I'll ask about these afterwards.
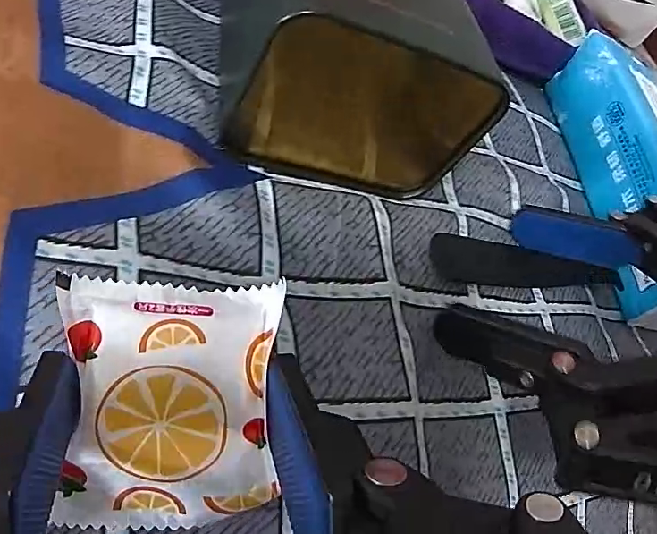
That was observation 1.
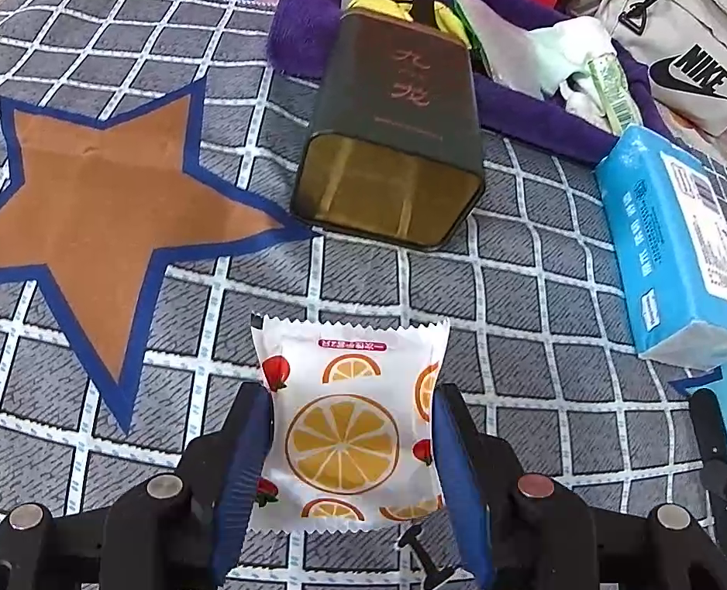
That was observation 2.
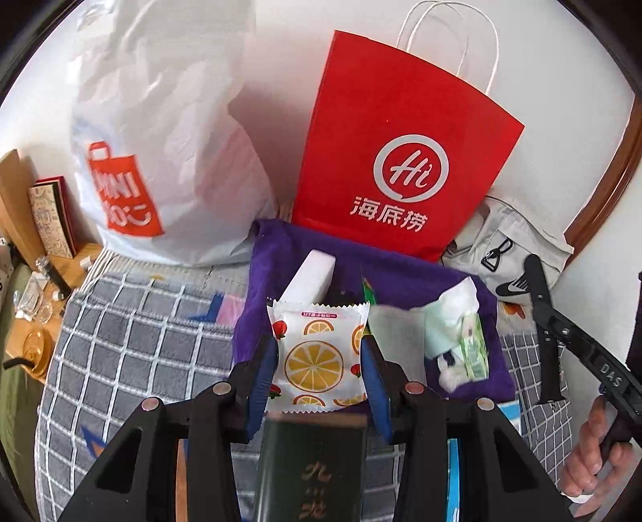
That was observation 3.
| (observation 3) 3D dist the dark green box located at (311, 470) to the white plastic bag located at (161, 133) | 259 millimetres |
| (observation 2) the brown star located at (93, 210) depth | 199 millimetres |
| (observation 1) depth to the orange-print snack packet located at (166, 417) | 119 millimetres |
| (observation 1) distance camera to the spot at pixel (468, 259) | 208 millimetres |
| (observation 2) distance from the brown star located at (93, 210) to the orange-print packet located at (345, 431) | 164 millimetres |
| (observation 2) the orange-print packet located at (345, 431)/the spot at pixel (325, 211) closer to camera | the orange-print packet located at (345, 431) |
